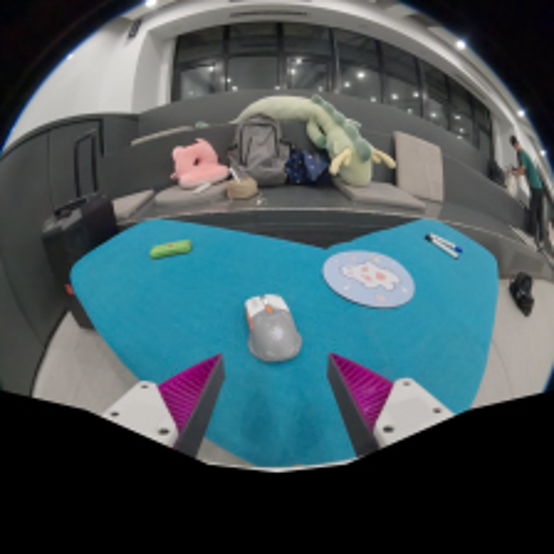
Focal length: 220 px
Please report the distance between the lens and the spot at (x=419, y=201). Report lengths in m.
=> Maybe 0.961 m.
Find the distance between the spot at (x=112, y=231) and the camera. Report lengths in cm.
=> The camera is 71.9 cm from the spot at (x=112, y=231).
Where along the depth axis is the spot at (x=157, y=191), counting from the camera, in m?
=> The camera is 1.229 m from the spot at (x=157, y=191).
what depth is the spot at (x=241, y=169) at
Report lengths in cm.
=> The depth is 102.9 cm.
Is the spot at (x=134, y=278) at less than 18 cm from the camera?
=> nope
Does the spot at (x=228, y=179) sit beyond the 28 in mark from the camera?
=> yep
